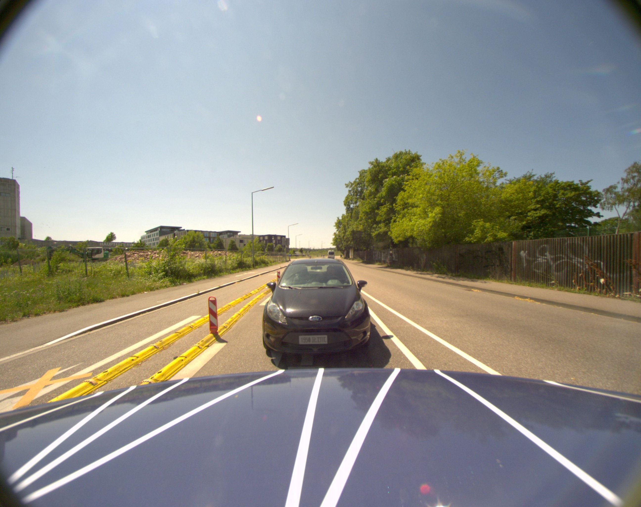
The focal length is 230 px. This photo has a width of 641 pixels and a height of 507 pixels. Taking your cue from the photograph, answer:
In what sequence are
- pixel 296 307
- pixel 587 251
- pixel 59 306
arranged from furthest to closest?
1. pixel 587 251
2. pixel 59 306
3. pixel 296 307

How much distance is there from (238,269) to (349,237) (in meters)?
18.1

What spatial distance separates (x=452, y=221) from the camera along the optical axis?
16.6 meters

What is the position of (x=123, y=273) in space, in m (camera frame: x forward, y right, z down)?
(13.71, -12.11, 1.08)

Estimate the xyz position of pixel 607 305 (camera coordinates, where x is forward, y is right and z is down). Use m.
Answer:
(6.73, 8.55, 1.48)

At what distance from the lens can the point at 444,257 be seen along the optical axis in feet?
53.2

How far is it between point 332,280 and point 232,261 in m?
17.2

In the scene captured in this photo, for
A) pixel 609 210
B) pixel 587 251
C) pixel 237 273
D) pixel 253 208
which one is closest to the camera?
pixel 587 251

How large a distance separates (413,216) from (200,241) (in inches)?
2521

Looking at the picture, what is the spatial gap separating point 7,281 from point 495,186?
2948 centimetres

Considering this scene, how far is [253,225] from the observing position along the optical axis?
24.4m

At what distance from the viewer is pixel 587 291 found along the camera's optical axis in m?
8.04

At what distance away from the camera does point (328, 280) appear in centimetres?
497

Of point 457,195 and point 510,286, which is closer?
point 510,286

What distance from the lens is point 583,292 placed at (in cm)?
812

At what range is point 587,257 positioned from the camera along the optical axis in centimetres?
808

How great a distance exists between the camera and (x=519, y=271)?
1059 cm

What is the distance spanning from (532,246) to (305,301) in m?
11.7

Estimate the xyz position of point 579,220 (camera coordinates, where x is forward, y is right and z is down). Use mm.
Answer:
(42908, 49196, -6795)

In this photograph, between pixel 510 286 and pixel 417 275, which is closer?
pixel 510 286

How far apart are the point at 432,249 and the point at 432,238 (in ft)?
9.48

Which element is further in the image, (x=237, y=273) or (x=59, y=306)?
(x=237, y=273)

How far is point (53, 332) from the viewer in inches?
200
